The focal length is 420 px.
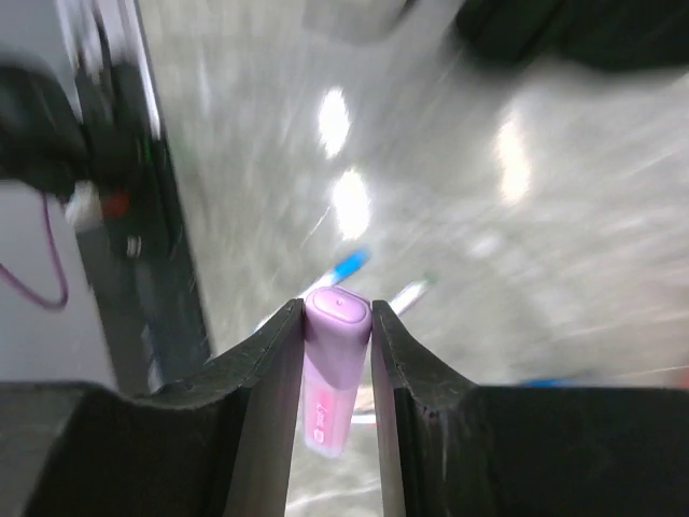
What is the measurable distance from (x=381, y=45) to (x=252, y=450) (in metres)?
0.334

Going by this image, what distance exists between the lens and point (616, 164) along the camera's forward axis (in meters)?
0.296

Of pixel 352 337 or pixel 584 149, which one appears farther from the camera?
pixel 584 149

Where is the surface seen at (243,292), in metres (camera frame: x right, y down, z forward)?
(-0.100, 0.033, 0.389)

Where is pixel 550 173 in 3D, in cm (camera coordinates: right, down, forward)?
(14.5, -6.0, 30.9)

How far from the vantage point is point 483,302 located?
1.082 feet

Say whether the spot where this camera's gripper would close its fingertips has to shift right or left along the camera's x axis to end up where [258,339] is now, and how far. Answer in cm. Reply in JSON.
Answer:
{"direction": "left", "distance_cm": 1.8}

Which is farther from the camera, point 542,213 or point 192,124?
point 192,124

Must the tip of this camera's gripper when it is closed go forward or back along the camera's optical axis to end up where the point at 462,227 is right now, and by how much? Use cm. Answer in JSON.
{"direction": "forward", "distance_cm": 18.0}

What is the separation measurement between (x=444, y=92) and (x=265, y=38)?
0.532 ft

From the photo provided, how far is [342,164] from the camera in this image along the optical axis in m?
0.352

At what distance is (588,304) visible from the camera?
0.309 meters

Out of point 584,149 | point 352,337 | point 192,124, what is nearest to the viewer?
point 352,337

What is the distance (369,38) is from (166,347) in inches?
13.34

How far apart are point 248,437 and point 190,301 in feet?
1.195

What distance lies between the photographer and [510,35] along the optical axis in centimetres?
26.6

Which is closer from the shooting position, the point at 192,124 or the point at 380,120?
the point at 380,120

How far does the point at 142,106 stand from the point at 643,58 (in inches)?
16.08

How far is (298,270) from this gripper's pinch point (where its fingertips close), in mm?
227

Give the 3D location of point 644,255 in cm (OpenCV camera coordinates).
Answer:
(20.6, 0.0, 29.6)

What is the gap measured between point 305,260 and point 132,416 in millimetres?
330

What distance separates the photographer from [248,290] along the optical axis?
0.388m

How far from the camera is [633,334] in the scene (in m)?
0.302

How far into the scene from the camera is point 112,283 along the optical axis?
0.425 m

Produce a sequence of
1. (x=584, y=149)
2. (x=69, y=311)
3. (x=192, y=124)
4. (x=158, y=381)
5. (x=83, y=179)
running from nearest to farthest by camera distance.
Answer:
(x=584, y=149) < (x=83, y=179) < (x=192, y=124) < (x=158, y=381) < (x=69, y=311)

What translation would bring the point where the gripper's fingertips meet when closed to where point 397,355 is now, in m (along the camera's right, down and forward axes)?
(0.015, 0.003, -0.057)

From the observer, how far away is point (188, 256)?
40.1 centimetres
